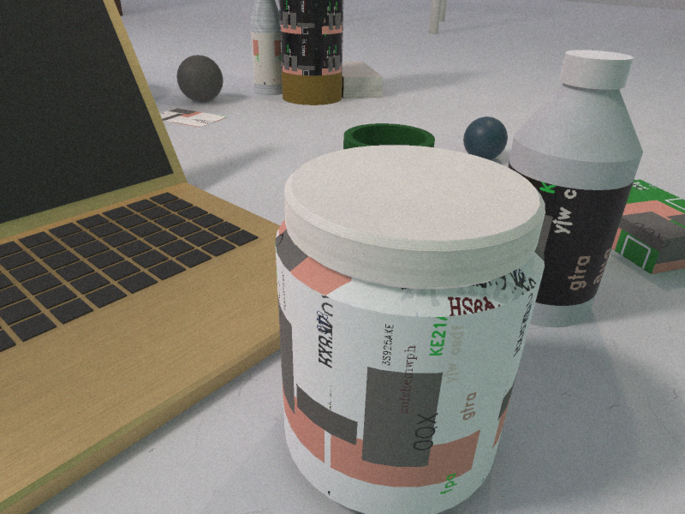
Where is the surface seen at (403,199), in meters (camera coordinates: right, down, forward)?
(0.018, -0.017, 0.151)

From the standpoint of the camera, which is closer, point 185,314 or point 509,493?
point 509,493

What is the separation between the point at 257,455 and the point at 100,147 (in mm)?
283

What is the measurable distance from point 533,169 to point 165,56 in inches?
38.97

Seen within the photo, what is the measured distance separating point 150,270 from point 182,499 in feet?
0.499

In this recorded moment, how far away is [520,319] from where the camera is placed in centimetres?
15.1

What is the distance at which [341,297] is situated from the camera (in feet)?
0.458

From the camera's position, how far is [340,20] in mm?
684

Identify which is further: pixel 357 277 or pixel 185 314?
pixel 185 314

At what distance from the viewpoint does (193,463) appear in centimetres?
20.4

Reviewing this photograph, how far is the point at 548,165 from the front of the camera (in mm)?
247

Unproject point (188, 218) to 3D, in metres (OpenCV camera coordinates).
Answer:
(-0.111, -0.028, 0.366)

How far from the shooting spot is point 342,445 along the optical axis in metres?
0.167

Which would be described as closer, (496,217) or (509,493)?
(496,217)

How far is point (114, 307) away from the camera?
273 millimetres

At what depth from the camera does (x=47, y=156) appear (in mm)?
359

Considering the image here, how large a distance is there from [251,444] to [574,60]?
0.745 ft
